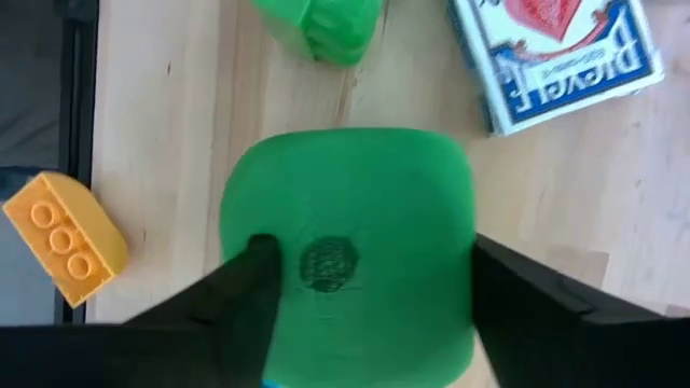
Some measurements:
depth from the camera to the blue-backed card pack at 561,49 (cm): 12.4
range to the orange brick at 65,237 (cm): 16.3
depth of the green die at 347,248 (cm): 8.7
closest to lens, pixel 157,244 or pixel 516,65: pixel 516,65
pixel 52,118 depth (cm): 16.4
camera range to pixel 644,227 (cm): 15.5
